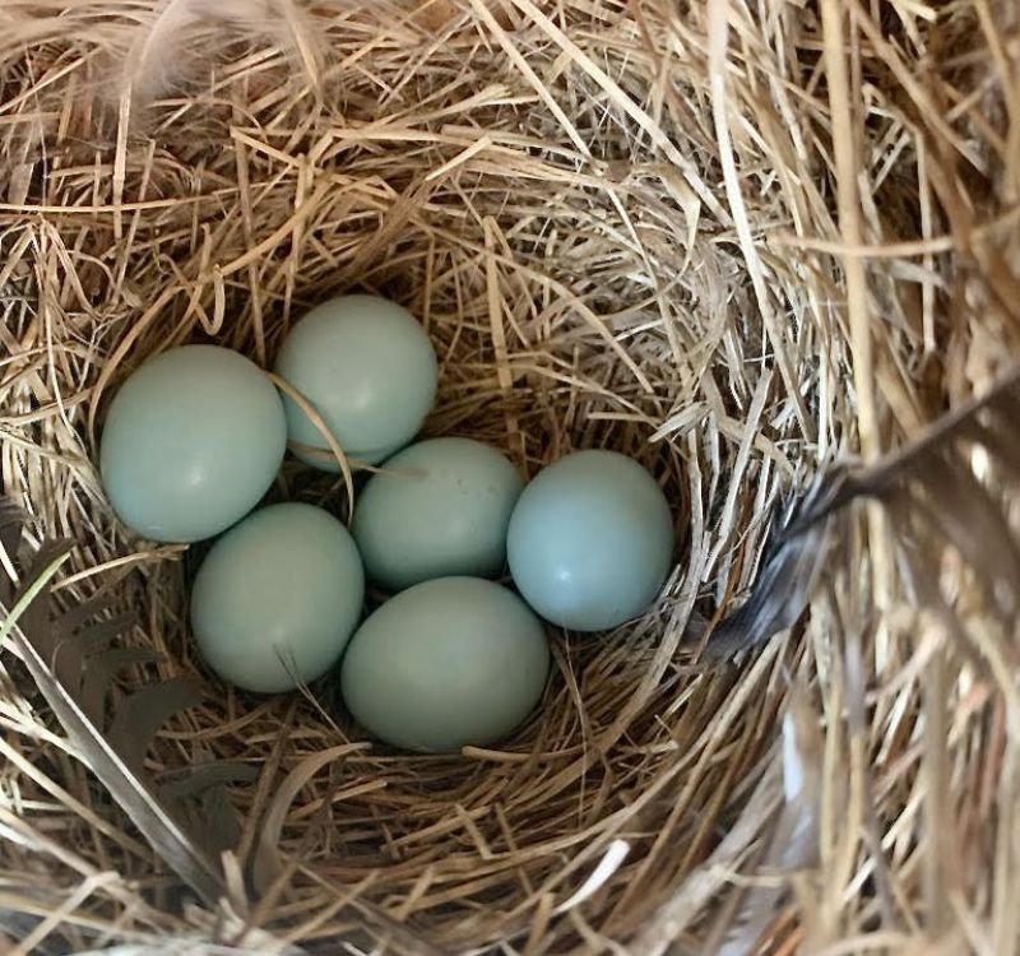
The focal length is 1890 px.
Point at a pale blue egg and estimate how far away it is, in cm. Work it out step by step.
Pixel: (445, 667)
Opposite edges: (343, 695), (545, 639)
Size in the image = √((545 - 343)² + (695 - 639)²) = 210 px
Physical size ≈ 2.1 cm
Distance from the camera = focal length × physical size / size in the image = 1890 × 2.1 / 210 = 18.9 cm
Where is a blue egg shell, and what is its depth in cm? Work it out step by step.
Pixel: (590, 541)
Opposite edges: (571, 629), (611, 451)
Size in the image = √((611 - 571)² + (629 - 451)²) = 182 px
Physical size ≈ 1.8 cm
Distance from the camera = focal length × physical size / size in the image = 1890 × 1.8 / 182 = 18.7 cm
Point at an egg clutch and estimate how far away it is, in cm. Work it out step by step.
Pixel: (395, 529)
Opposite edges: (110, 412), (615, 626)
Size in the image = √((615 - 110)² + (626 - 412)²) = 548 px
Physical size ≈ 5.5 cm
Distance from the camera = focal length × physical size / size in the image = 1890 × 5.5 / 548 = 19.0 cm
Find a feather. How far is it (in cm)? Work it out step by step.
Pixel: (783, 576)
Opposite edges: (726, 658), (844, 472)
Size in the image = √((844 - 726)² + (658 - 472)²) = 220 px
Physical size ≈ 2.0 cm
Distance from the camera = focal length × physical size / size in the image = 1890 × 2.0 / 220 = 17.2 cm
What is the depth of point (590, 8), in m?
0.18
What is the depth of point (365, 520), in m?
0.20
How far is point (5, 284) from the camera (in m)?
0.19
